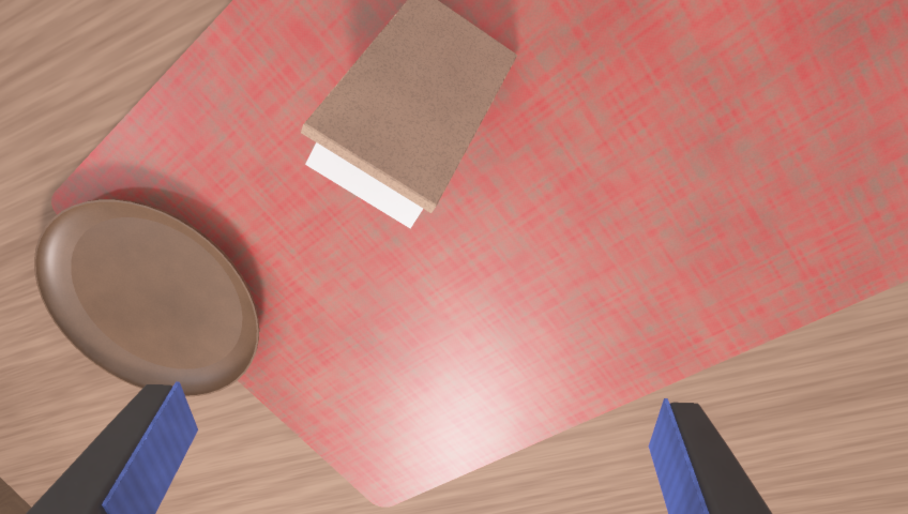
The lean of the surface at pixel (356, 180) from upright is 90°.
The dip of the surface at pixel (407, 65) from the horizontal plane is 63°.
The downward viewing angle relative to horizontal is 61°.
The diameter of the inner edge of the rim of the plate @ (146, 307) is 128mm.
